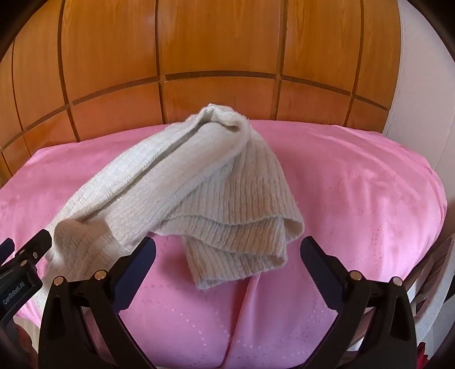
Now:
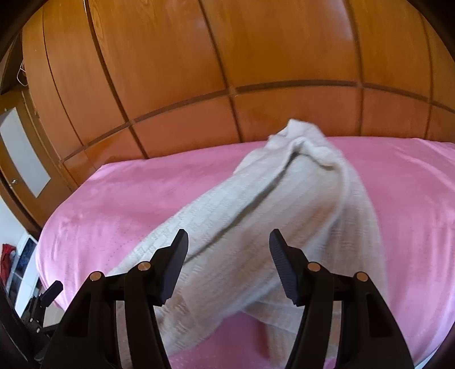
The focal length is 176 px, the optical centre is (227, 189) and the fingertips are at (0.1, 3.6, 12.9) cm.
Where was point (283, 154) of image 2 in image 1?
[196, 117]
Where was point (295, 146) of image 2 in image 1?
[206, 112]
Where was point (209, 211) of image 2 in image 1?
[131, 160]
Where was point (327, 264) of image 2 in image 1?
[231, 186]
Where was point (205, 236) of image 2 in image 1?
[127, 177]
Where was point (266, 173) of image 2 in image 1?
[180, 130]
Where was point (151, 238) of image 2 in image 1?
[81, 191]
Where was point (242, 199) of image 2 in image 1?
[159, 147]
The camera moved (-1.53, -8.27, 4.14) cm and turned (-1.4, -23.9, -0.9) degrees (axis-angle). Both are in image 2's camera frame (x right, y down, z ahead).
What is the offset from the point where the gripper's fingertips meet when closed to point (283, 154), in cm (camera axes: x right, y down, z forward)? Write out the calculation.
In image 1: (196, 117)
Lens distortion: small
Corrected for the turn = (196, 117) rotated by (1.4, 23.9, 0.9) degrees = (272, 111)
Shift in y = 111 - 154 = -43 px
Pixels from centre = 111 - 189 = -78 px
Depth = (focal length * move down - pixels from centre * move ahead) / shift = (176 * (-8.27) - (-78) * 4.14) / (-43) = (-1455.52 - (-322.92)) / (-43) = -1132.6 / (-43) = 26.3 cm
Right of the camera ≈ 8.9 cm
Down from the camera ≈ -5.6 cm
From the fingertips = (right, down, depth) - fingertips = (8.9, -5.6, 26.3) - (0.1, 3.6, 12.9) = (8.8, -9.2, 13.4) cm
Would the fingertips close on that exact spot? no
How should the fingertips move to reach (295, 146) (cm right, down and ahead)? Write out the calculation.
In image 1: (206, 112)
Lens distortion: small
Corrected for the turn = (206, 112) rotated by (1.4, 23.9, 0.9) degrees = (283, 104)
Shift in y = 104 - 146 = -42 px
Pixels from centre = 104 - 189 = -85 px
Depth = (focal length * move down - pixels from centre * move ahead) / shift = (176 * (-8.27) - (-85) * 4.14) / (-42) = (-1455.52 - (-351.9)) / (-42) = -1103.62 / (-42) = 26.3 cm
Right of the camera ≈ 11.0 cm
Down from the camera ≈ -7.0 cm
From the fingertips = (right, down, depth) - fingertips = (11.0, -7.0, 26.3) - (0.1, 3.6, 12.9) = (10.9, -10.6, 13.4) cm
Would the fingertips close on that exact spot? no
